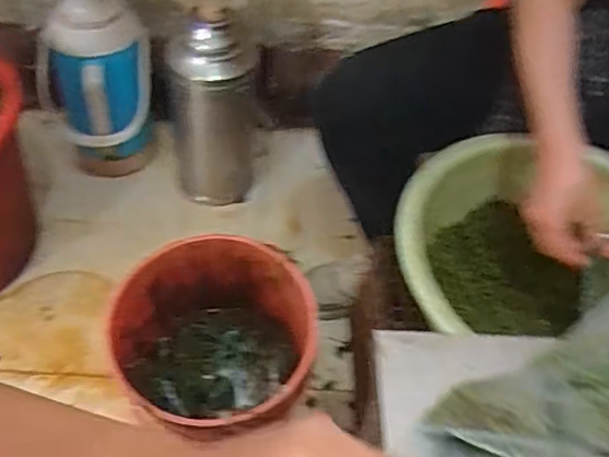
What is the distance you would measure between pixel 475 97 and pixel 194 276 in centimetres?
49.2

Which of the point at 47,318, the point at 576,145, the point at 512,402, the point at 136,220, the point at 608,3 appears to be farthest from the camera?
the point at 136,220

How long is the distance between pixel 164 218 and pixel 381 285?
0.421 meters

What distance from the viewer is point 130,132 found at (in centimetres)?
102.8

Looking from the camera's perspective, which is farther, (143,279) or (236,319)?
(236,319)

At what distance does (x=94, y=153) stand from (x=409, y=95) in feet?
1.873

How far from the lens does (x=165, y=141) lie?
4.100ft

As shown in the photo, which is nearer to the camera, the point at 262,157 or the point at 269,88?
the point at 269,88

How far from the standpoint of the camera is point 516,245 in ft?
2.981

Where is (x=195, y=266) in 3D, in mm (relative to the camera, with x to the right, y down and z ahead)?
(-156, 53, 888)

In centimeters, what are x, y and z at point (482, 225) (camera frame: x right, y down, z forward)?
(25.6, -0.4, 89.7)

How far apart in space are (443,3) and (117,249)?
0.721 metres

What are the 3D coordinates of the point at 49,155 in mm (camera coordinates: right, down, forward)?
(-471, -135, 1146)

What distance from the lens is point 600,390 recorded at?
0.459 metres

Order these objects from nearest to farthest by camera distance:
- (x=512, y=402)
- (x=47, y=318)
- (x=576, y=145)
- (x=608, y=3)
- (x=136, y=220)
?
(x=512, y=402)
(x=608, y=3)
(x=576, y=145)
(x=47, y=318)
(x=136, y=220)

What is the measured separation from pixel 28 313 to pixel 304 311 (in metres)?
0.464

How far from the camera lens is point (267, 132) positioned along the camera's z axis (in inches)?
46.86

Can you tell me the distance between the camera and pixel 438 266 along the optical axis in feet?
2.712

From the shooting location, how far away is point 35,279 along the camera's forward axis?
1038mm

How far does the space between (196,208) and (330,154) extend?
10.55 inches

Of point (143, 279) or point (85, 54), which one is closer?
point (143, 279)

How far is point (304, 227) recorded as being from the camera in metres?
1.156

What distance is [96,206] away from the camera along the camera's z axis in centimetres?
112.0
